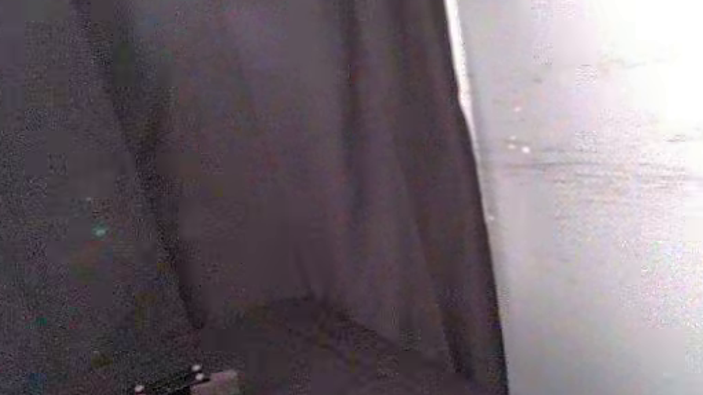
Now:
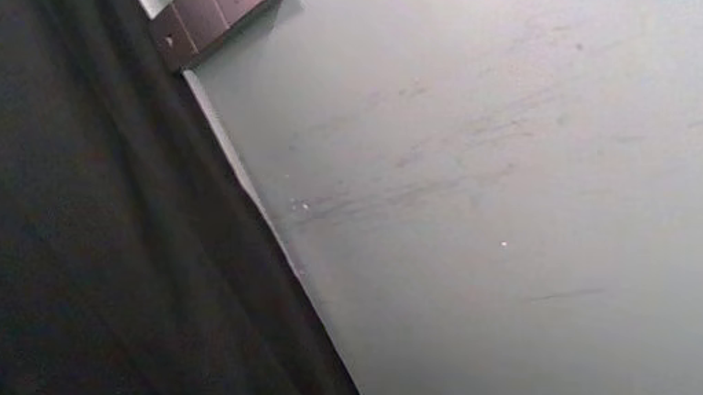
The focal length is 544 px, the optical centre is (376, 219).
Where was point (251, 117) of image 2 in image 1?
[499, 31]
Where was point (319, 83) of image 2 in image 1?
[606, 10]
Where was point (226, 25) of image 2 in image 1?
out of view
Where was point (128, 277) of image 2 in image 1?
[319, 166]
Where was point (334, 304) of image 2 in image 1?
[515, 265]
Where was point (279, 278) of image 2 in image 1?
[468, 218]
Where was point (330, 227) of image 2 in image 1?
[547, 183]
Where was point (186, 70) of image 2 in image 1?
out of view
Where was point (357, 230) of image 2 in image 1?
[579, 196]
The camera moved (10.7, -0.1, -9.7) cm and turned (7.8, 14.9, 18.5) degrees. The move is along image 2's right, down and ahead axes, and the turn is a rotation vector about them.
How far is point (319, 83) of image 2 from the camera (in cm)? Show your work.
Match in image 1: (606, 10)
Lens distortion: small
Without the rotation = (606, 10) rotated by (-7.8, -14.9, -18.5) degrees = (391, 65)
Shift in x = 391 - 319 = 72 px
Pixels from centre = 391 - 376 = 15 px
Depth = (focal length * move right - pixels from centre * move ahead) / shift = (544 * 10.7 - 15 * (-9.7)) / 72 = (5820.8 - (-145.5)) / 72 = 5966.3 / 72 = 82.9 cm
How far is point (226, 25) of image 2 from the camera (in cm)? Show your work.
Match in image 1: out of view, so can't triangulate
Depth by eye ≈ 81.2 cm
